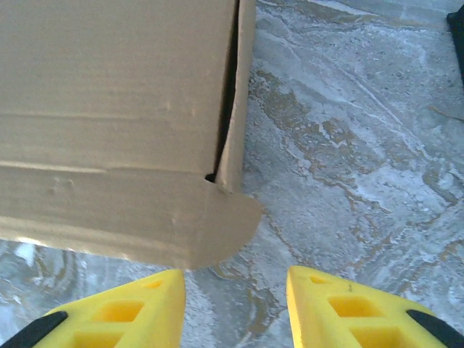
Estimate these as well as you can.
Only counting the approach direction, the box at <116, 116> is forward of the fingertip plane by 10.9 centimetres.
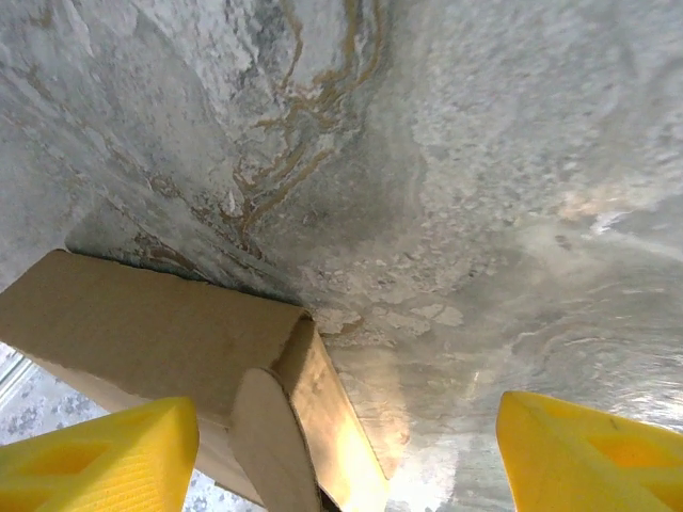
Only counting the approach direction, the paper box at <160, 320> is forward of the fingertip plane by 7.7 centimetres.
